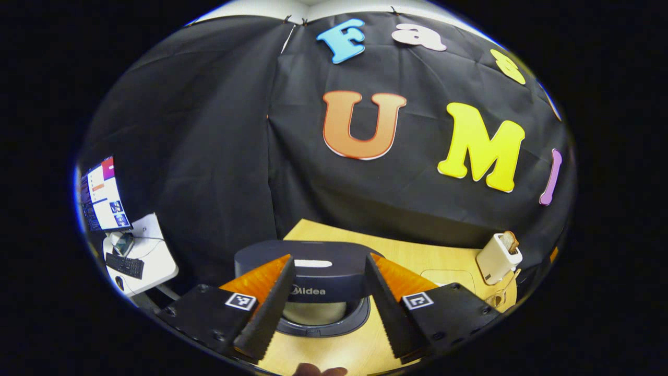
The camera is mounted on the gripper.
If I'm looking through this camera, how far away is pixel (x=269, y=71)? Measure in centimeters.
About 58.2 cm
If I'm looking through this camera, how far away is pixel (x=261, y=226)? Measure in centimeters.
About 82.6 cm
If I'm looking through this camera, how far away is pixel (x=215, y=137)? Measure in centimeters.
About 55.0 cm
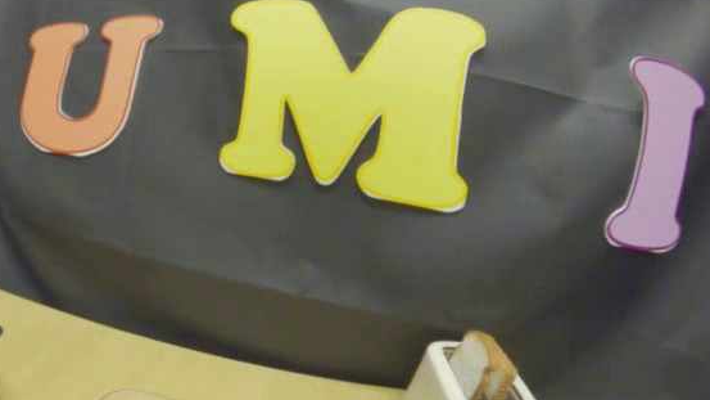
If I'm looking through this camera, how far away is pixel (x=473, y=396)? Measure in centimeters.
About 44.4 cm
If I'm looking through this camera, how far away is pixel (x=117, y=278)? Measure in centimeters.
About 66.0 cm
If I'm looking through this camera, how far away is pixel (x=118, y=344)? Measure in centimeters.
About 61.8 cm
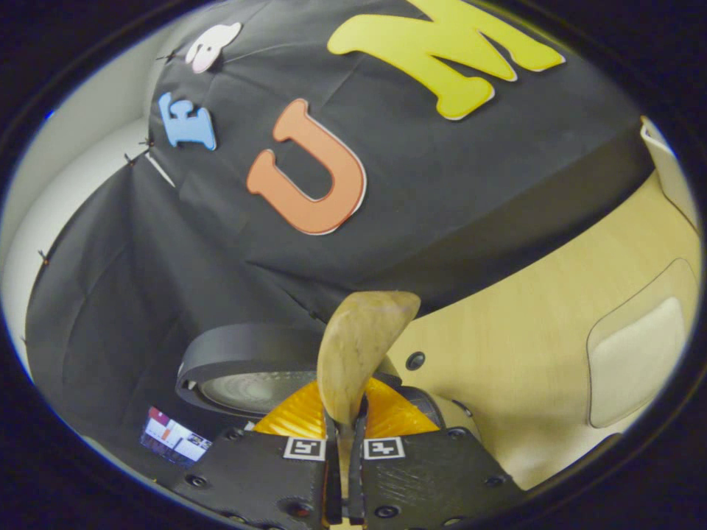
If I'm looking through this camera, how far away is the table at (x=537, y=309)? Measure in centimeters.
About 36.0 cm
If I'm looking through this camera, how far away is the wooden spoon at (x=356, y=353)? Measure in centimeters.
About 8.8 cm
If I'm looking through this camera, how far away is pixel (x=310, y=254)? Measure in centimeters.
About 71.6 cm
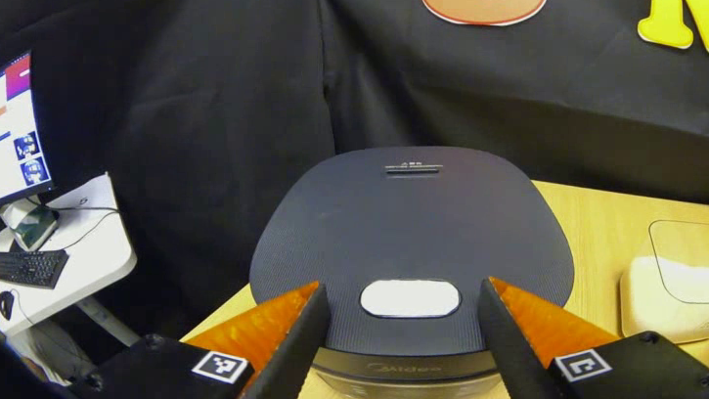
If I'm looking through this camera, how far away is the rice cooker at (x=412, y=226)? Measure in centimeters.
About 20.0 cm
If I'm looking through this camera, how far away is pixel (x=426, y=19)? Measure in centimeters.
About 53.1 cm
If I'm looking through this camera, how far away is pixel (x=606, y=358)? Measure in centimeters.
About 5.7 cm
